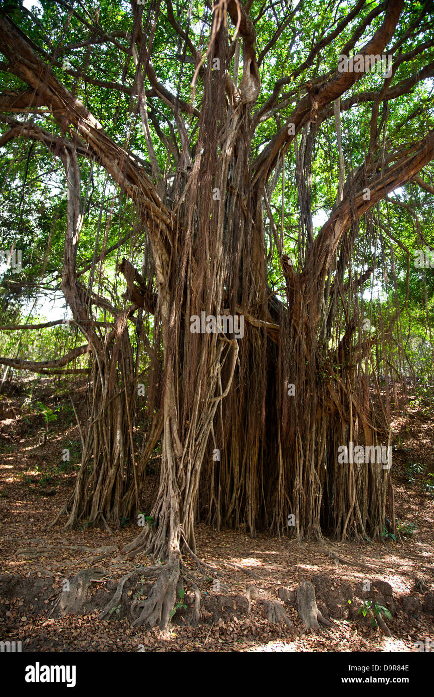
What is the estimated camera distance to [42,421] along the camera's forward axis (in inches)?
290

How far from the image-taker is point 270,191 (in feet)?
16.0

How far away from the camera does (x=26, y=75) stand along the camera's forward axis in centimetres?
277

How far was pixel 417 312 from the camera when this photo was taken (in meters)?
6.99

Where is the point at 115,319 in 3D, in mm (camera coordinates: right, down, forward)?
(-1046, -301, 4418)

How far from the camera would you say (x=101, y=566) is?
283cm

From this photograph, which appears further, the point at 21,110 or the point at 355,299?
the point at 355,299

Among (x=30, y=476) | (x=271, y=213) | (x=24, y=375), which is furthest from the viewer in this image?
(x=24, y=375)

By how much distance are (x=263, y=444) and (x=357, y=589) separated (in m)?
1.66

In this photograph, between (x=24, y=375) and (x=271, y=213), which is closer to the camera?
(x=271, y=213)

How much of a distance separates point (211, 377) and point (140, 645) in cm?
172

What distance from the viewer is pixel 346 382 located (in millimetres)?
4230

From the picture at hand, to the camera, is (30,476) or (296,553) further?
(30,476)

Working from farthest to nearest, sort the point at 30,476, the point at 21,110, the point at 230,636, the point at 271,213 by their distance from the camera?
the point at 30,476 > the point at 271,213 > the point at 21,110 > the point at 230,636

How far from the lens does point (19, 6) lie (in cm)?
291

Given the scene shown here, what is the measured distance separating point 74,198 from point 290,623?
3.98 metres

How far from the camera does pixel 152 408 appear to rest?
3.76m

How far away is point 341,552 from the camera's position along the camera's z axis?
360cm

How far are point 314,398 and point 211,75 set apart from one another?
2768 mm

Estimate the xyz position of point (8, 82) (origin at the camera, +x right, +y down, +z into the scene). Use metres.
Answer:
(-1.75, -2.23, 3.61)

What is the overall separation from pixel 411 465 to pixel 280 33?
19.3ft

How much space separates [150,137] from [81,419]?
460 centimetres

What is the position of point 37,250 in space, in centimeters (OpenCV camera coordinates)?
(-227, -124, 546)
